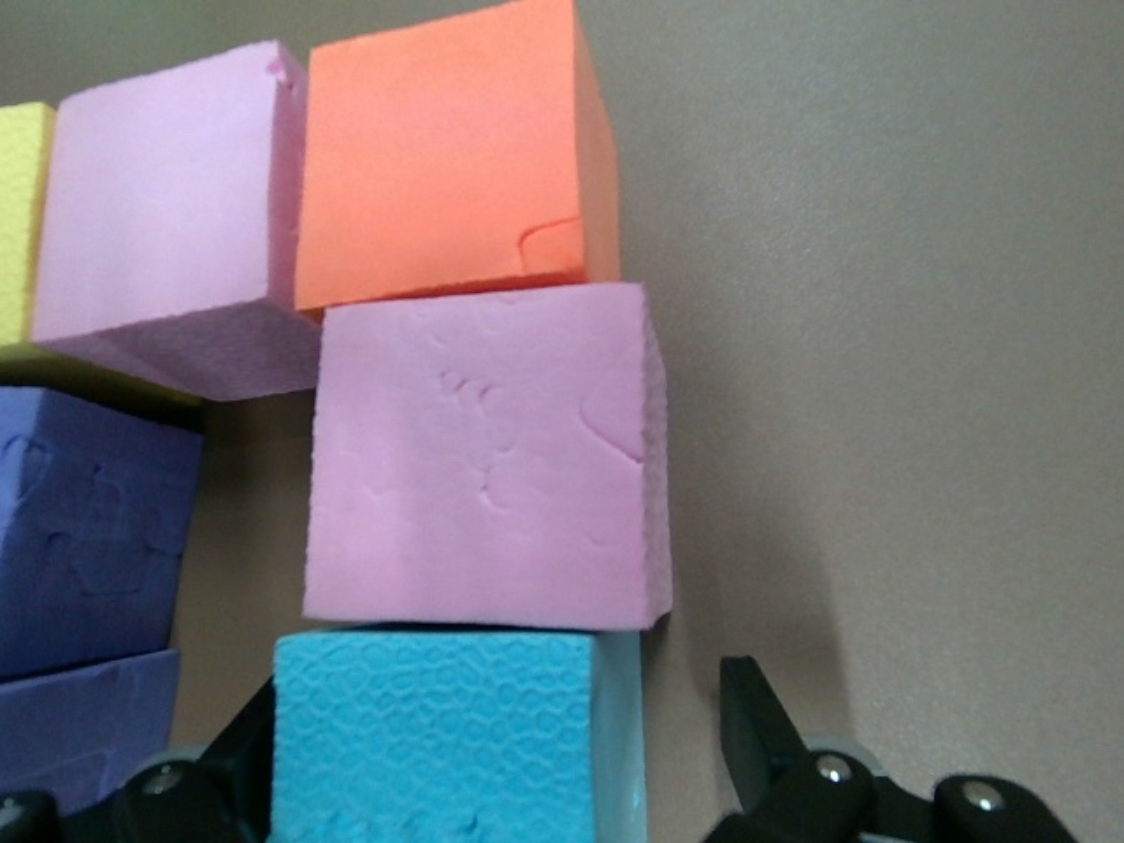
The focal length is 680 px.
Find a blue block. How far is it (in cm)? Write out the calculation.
Pixel: (95, 478)
Edge pixels: (100, 408), (100, 659)
Size in the image = 659 − 408 = 251 px
Actual size ≈ 6.2 cm
Depth = focal length × actual size ÷ size in the image = 680 × 6.2 ÷ 251 = 16.8 cm
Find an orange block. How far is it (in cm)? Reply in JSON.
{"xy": [462, 162], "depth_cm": 13.1}
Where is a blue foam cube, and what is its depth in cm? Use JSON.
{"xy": [83, 727], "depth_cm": 15.6}
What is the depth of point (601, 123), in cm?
16.6
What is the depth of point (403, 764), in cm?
11.0
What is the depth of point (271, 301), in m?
0.137
